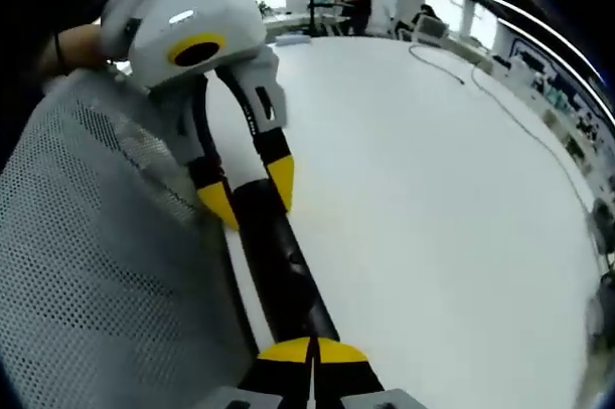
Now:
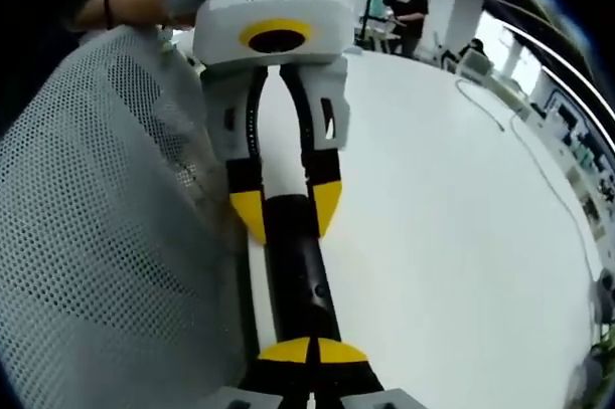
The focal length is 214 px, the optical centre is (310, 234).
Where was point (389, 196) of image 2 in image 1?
[351, 163]
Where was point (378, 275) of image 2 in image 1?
[352, 237]
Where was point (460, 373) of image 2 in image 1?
[462, 321]
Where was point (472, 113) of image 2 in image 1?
[430, 74]
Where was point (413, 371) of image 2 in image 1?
[409, 326]
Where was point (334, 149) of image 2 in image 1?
[278, 128]
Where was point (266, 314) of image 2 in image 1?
[251, 293]
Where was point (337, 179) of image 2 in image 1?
[287, 154]
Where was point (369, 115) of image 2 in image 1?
[324, 95]
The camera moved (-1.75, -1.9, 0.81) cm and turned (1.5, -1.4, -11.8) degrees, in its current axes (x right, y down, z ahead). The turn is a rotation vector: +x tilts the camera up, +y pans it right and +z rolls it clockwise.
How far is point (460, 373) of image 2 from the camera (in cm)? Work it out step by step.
In image 1: (462, 321)
Lens distortion: too large to triangulate
Depth by eye: about 11.9 cm
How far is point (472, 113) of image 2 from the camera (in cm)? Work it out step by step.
In image 1: (430, 74)
Lens distortion: too large to triangulate
Depth by eye: about 35.0 cm
